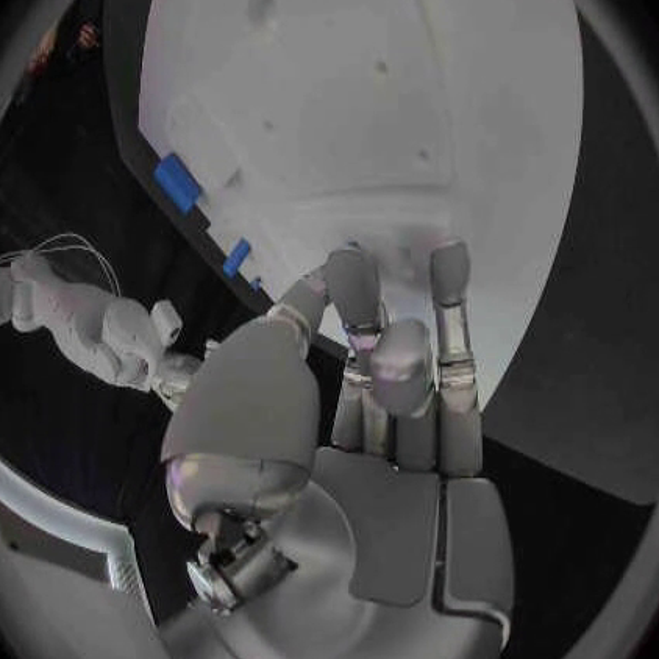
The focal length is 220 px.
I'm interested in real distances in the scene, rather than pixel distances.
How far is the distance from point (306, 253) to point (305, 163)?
82mm

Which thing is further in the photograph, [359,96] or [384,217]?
[384,217]

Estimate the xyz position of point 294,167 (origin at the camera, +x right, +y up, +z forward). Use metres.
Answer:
(-0.021, 0.079, 0.117)

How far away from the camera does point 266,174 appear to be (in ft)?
0.444

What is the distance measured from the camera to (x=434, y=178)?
7.6 centimetres

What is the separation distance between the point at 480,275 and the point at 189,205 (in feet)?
0.918

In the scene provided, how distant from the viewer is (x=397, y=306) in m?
0.168

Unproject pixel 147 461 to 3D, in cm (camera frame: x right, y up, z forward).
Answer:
(-124.9, -72.9, 105.6)

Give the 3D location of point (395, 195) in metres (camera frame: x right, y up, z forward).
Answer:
(0.034, 0.055, 0.100)

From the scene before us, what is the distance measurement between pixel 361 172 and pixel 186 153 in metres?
0.191

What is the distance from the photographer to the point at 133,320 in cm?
21.9

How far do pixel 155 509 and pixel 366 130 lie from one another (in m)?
1.637

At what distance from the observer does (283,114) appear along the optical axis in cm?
9.0

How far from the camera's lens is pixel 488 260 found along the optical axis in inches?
3.65

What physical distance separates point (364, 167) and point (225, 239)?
0.246 m

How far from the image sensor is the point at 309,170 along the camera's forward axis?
0.112m

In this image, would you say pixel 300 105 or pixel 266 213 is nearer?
pixel 300 105

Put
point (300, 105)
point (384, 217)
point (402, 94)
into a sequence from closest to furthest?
point (402, 94) → point (300, 105) → point (384, 217)

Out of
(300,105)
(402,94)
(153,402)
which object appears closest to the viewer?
(402,94)

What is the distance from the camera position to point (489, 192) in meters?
0.070

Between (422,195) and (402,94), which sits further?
(422,195)

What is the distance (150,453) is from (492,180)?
180.3 cm

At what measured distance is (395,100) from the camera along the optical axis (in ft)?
0.202
